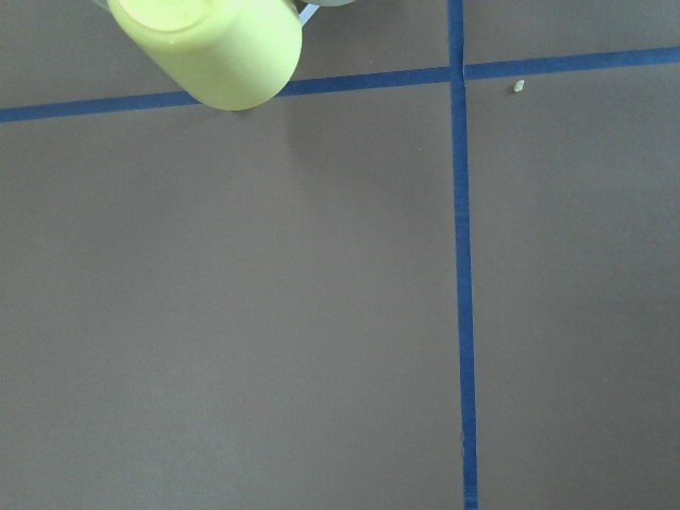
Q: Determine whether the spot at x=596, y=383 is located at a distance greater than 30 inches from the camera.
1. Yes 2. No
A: 2.
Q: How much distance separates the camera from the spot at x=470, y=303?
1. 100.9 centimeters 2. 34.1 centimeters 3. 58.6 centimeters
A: 2.
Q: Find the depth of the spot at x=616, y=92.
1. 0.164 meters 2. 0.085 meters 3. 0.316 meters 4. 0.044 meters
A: 3.
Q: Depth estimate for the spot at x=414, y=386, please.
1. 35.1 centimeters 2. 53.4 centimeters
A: 1.
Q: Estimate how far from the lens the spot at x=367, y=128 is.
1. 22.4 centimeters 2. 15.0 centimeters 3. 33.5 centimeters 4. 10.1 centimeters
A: 3.
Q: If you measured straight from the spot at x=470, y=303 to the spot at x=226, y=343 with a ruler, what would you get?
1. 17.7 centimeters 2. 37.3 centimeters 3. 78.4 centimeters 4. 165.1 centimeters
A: 1.
